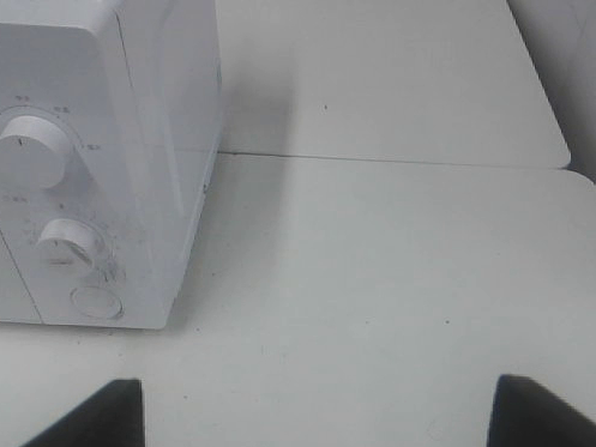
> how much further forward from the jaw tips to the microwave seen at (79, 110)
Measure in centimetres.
22.7 cm forward.
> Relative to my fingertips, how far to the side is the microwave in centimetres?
About 12.0 cm to the left, I think.
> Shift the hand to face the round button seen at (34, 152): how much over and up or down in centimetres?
Move the gripper 14.4 cm to the left and 1.4 cm up.
